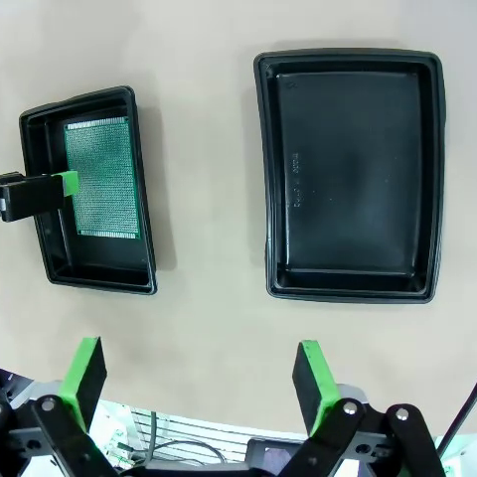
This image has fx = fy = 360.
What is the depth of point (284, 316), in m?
0.322
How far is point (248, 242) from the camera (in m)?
0.311
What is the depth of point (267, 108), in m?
0.238
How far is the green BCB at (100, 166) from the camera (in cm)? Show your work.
Actual size ≈ 11.9 cm
Endpoints: (95, 120), (109, 237)
Apparent size = √((109 − 95)² + (237 − 120)²) = 118 px
Distance = focal length × actual size / apparent size = 360 × 11.9 / 118 = 36.3 cm
